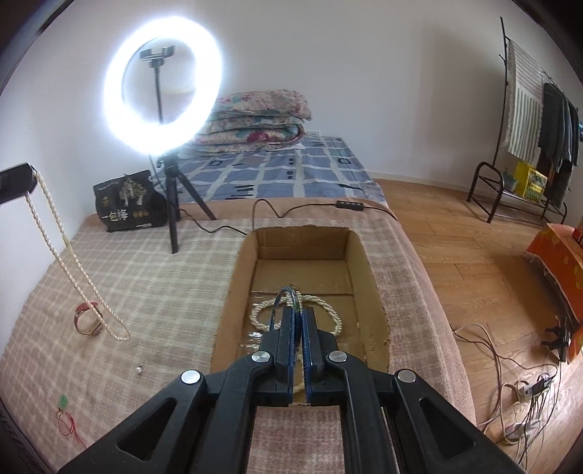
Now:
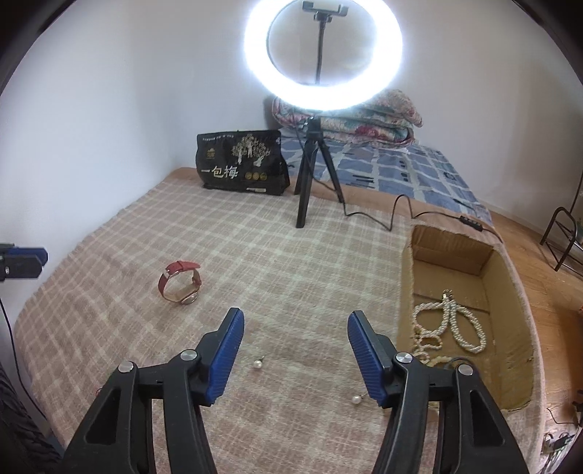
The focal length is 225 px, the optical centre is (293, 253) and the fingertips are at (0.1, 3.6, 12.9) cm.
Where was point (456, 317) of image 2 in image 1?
[303, 308]
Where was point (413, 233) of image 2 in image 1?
[257, 236]
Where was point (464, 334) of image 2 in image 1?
[320, 322]
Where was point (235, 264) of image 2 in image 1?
[124, 296]
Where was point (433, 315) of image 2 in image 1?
[278, 310]
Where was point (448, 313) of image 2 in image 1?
[292, 305]
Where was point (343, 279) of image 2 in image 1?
[199, 292]
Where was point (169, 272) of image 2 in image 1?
[78, 313]
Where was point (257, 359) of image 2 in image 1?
[138, 366]
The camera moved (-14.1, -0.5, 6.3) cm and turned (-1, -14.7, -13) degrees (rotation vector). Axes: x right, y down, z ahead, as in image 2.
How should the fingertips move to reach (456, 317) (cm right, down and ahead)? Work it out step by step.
Match in image 1: (303, 308)
Lens distortion: too large to triangulate
Depth ≈ 23.6 cm
Right of the camera ≈ 22.0 cm
Down from the camera ≈ 8.7 cm
Offset = (right, down, depth) - fingertips = (22.0, 8.7, 23.6) - (0.1, 3.6, 12.9) = (21.9, 5.1, 10.7) cm
Between the fingers? no
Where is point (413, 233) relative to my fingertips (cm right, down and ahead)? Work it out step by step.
Match in image 1: (257, 236)
Lens distortion: too large to triangulate
Depth ≈ 30.6 cm
Right of the camera ≈ 18.3 cm
Down from the camera ≈ -3.1 cm
Offset = (right, down, depth) - fingertips = (18.3, -3.1, 30.6) - (0.1, 3.6, 12.9) = (18.2, -6.7, 17.7) cm
Between the fingers? no
